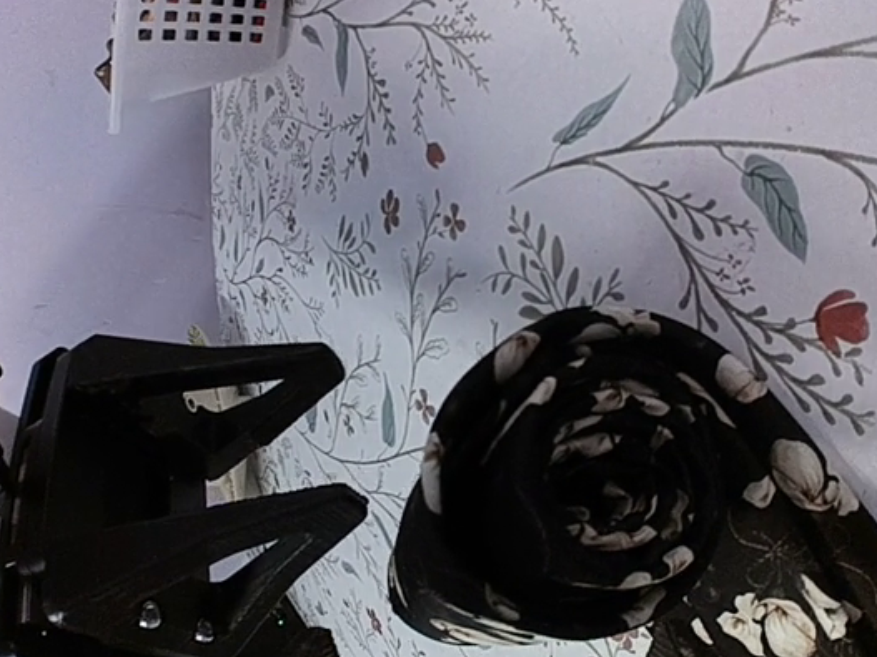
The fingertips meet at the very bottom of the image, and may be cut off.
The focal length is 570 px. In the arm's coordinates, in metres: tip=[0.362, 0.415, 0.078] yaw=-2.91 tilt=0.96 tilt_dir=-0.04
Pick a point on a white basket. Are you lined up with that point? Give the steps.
White basket: at (195, 25)
Going straight down, the gripper lands at: (501, 645)
Error right in the image ≈ -0.248 m
Error up in the image ≈ 0.199 m
Image right, in the arm's axes = (cos(yaw), sin(yaw)) = (cos(-2.91), sin(-2.91)) = (-0.973, -0.230)
Image up, in the arm's axes = (-sin(yaw), cos(yaw)) = (0.230, -0.973)
Move = error right * image right + error up * image up = -0.248 * (-0.973, -0.230) + 0.199 * (0.230, -0.973) = (0.287, -0.137) m
Goal = tip + move = (0.362, 0.415) + (0.287, -0.137) = (0.649, 0.278) m
Length of the move = sqrt(0.287^2 + (-0.137)^2) = 0.318 m
Lined up (within 0.02 m)? 0.318 >= 0.02, so no
